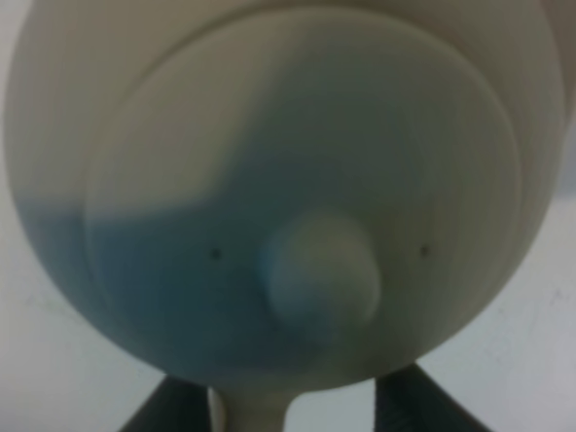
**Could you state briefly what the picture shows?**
The picture shows a blurry close-up of a rounded, pale grey-beige object with a circular, lid-like part and a central knob, positioned above dark gripper fingers against a whitish surface.

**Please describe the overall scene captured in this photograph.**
A large, round, pale object with a raised knob at its centre and two small dark holes fills most of the view, partly covered by bluish shadow. Behind it is a whitish surface, and dark gripper fingers are visible at the bottom edge. The image is somewhat blurry.

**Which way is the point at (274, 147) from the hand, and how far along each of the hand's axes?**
2mm left, 55mm up and 27mm back

